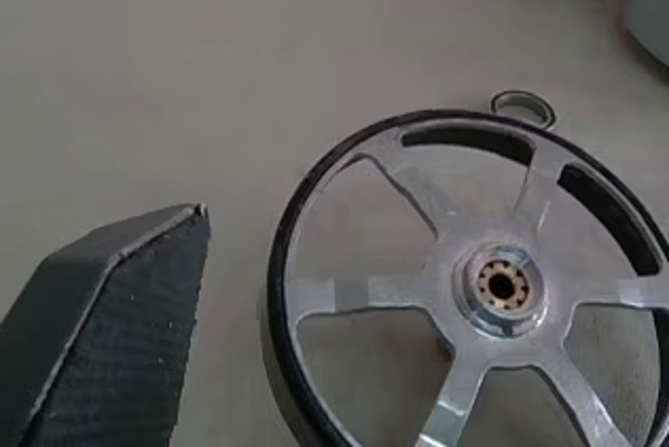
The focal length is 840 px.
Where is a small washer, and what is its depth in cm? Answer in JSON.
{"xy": [517, 100], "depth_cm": 23.0}
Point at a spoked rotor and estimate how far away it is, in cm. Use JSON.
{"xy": [477, 352], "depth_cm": 13.2}
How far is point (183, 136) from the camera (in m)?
0.196
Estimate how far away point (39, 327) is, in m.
0.069
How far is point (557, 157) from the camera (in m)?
0.158
